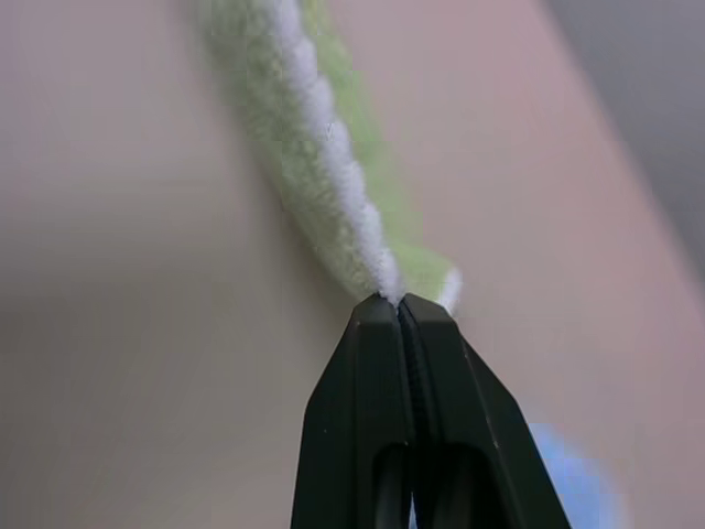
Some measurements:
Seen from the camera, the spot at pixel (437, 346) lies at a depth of 7cm.
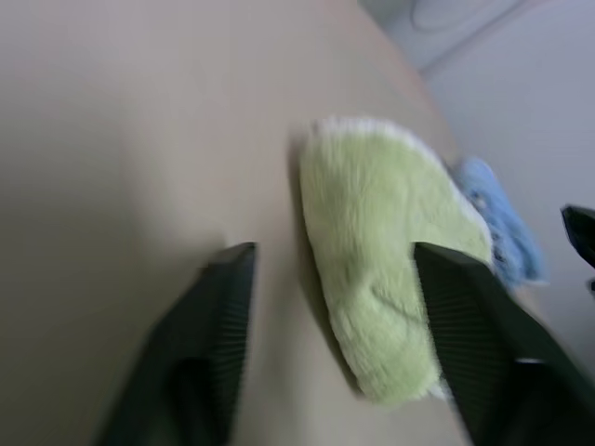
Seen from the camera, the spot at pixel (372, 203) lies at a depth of 14cm.
